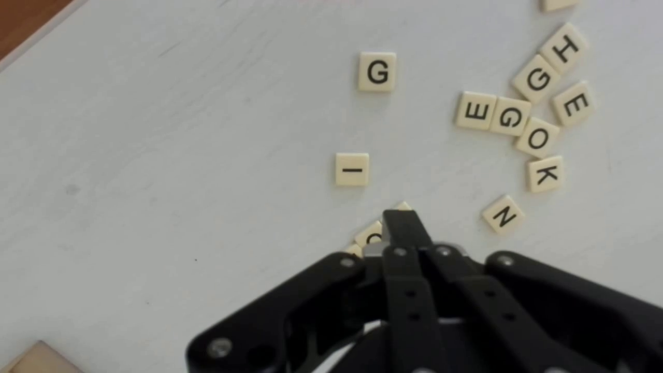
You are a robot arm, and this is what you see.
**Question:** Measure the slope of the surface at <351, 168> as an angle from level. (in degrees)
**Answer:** 2 deg

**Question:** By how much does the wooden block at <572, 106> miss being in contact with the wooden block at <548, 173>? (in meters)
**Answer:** 0.017 m

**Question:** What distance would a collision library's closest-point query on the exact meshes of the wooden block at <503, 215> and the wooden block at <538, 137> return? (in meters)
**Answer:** 0.026 m

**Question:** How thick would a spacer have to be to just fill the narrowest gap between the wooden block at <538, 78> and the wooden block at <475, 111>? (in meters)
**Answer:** 0.011 m

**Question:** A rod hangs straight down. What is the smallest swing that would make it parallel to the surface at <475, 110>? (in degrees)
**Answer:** 89 deg

